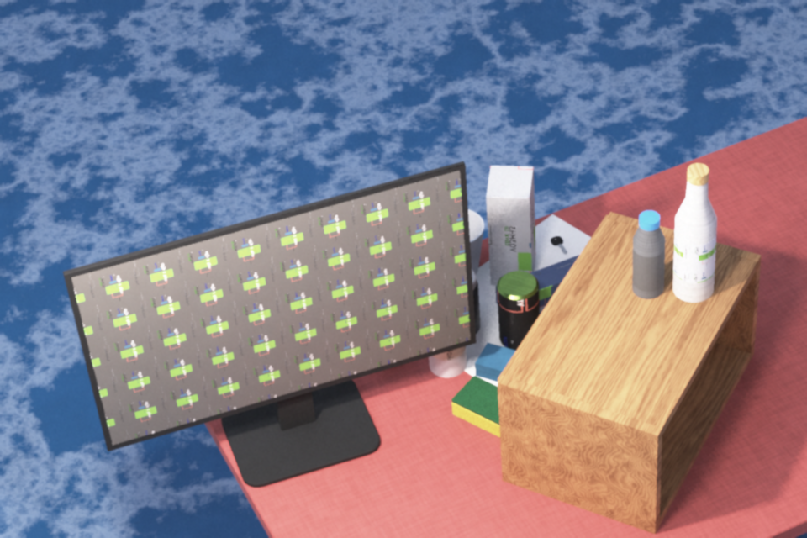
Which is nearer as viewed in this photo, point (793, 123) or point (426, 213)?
point (426, 213)

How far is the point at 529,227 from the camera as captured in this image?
3.235 meters

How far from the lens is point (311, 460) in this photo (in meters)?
3.066

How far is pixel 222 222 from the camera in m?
4.455

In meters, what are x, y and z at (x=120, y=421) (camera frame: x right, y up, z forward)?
(-0.417, -0.225, 2.971)

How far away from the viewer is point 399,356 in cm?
307.8

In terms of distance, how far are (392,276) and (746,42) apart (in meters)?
2.094

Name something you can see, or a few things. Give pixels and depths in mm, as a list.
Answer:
- monitor [279,322]: 2948 mm

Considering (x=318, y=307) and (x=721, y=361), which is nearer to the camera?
(x=318, y=307)

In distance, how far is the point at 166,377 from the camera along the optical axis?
9.661 feet

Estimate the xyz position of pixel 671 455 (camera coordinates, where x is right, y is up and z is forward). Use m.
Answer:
(0.401, -0.279, 3.016)

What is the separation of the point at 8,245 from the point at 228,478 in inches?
34.90

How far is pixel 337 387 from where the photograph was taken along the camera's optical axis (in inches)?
124.98

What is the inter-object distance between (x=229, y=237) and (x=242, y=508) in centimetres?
115.2

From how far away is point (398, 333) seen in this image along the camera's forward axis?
304.6 cm

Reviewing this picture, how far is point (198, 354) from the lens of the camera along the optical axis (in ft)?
9.631

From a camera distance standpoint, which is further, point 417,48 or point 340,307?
point 417,48

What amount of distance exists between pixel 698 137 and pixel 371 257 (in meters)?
1.804
